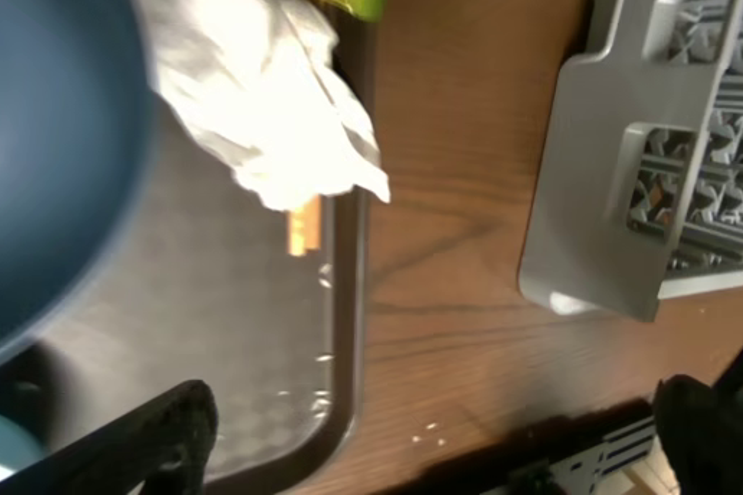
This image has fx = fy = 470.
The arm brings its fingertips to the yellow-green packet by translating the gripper 1 in to the left, 3 in up and 6 in forward.
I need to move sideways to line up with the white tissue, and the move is 3 in to the left.
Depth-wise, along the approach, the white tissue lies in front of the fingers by 5 in.
